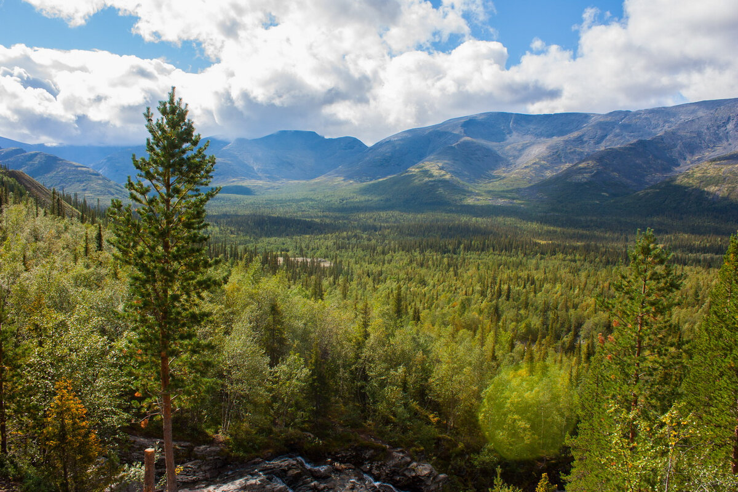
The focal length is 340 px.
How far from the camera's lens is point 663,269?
2431 centimetres

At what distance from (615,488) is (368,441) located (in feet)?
98.0

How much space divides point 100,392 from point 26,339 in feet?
33.9

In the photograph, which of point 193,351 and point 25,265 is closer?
point 193,351

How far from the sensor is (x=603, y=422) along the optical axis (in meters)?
27.5

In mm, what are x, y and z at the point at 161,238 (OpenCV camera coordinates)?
(-11059, -377, 17969)

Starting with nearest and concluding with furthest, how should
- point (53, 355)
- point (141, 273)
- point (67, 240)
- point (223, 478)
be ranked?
point (141, 273) < point (53, 355) < point (223, 478) < point (67, 240)

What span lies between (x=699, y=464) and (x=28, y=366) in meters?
37.9

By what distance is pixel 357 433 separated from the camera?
45.1 m

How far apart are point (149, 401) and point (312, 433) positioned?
1177 inches

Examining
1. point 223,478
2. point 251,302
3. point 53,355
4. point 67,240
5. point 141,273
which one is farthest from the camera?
point 67,240

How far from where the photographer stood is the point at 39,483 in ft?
62.4

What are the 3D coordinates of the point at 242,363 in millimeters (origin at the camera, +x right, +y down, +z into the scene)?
(-12579, 11666, 33406)

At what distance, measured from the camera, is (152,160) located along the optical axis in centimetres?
1792

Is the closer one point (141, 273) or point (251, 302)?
point (141, 273)

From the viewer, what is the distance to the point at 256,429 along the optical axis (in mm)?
37594

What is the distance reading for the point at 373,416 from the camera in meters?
48.2

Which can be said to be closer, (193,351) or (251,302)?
(193,351)

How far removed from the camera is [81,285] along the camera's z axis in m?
43.3

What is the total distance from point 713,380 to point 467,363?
32.9 meters

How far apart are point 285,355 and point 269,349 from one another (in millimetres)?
2433

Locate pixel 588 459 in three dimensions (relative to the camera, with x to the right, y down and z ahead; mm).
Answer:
(19868, 19367, 30562)

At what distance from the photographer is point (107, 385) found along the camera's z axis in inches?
927
